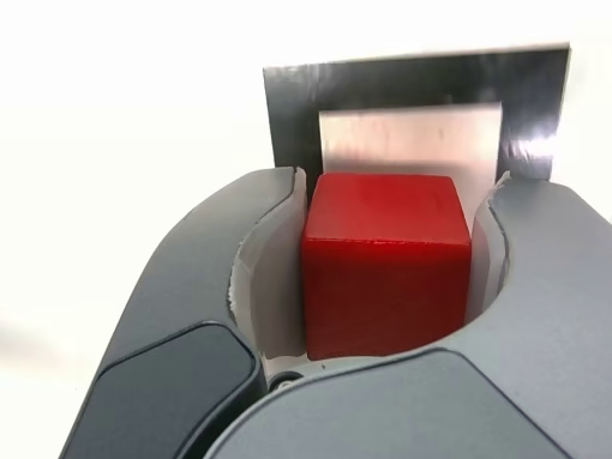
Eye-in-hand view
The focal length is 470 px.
**Question:** How far does the spot at pixel column 541, row 142 lie from the point of view of this shot? Roughly is fine.
**Answer:** 0.16 metres

**Question:** How far does the spot at pixel column 327, row 24 lie from the point of view of this shot? Roughly is fine.
**Answer:** 0.15 metres

**Question:** How far does the spot at pixel column 414, row 165 lie from the point of view of this shot? Roughly is fine.
**Answer:** 0.17 metres

**Question:** How far does the spot at pixel column 91, row 40 lie from the point of view of this shot? Roughly is fine.
**Answer:** 0.16 metres

**Question:** How far does the spot at pixel column 234, row 73 lie from the point of view of this shot? Roughly is fine.
**Answer:** 0.16 metres

**Question:** How far does the spot at pixel column 4, row 296 lie from the point of view of this shot? Roughly is fine.
**Answer:** 0.23 metres

**Question:** The spot at pixel column 121, row 300 — depth? Roughly is fine.
**Answer:** 0.22 metres

